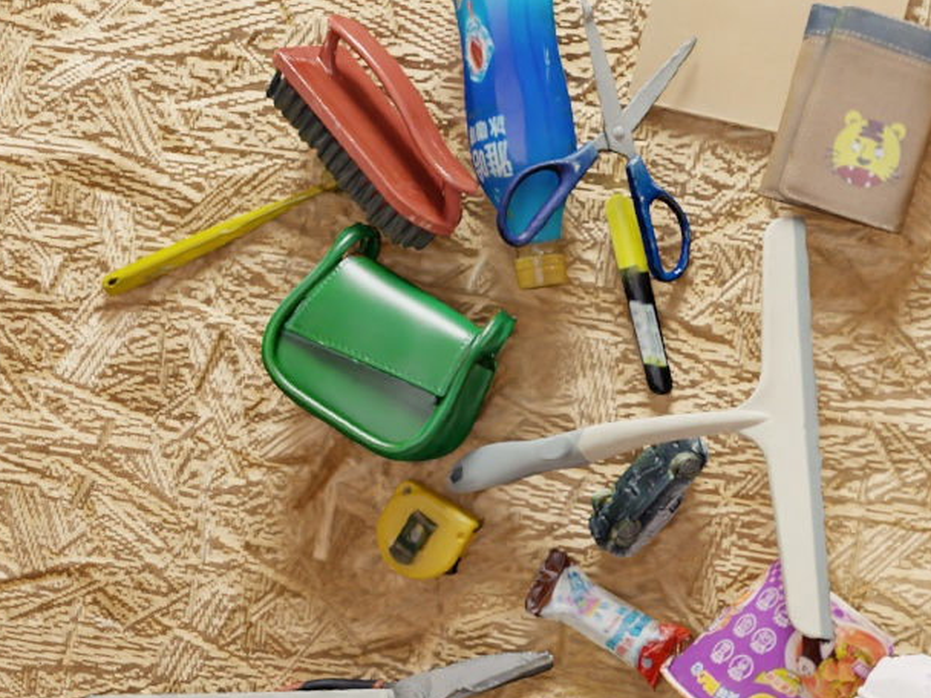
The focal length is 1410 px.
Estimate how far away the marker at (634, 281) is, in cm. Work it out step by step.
Opposite edges: (616, 195), (662, 394)
Physical span across the line of sight ≈ 12.4 cm
Span in pixels = sqrt((662 - 616)^2 + (394 - 195)^2) = 204 px
Depth = focal length * physical span / span in pixels = 1410 * 12.4 / 204 = 85.7 cm
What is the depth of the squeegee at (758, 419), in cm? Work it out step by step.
Opposite edges: (800, 219), (800, 632)
Physical span across the line of sight ≈ 24.0 cm
Span in pixels = 632 - 219 = 413 px
Depth = focal length * physical span / span in pixels = 1410 * 24.0 / 413 = 81.9 cm
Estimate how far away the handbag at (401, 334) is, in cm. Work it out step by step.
Opposite edges: (288, 293), (478, 414)
Physical span across the line of sight ≈ 13.8 cm
Span in pixels = sqrt((478 - 288)^2 + (414 - 293)^2) = 225 px
Depth = focal length * physical span / span in pixels = 1410 * 13.8 / 225 = 86.5 cm
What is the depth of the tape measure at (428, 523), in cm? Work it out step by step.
Opposite edges: (382, 510), (462, 556)
Physical span across the line of sight ≈ 5.8 cm
Span in pixels = sqrt((462 - 382)^2 + (556 - 510)^2) = 92 px
Depth = focal length * physical span / span in pixels = 1410 * 5.8 / 92 = 88.9 cm
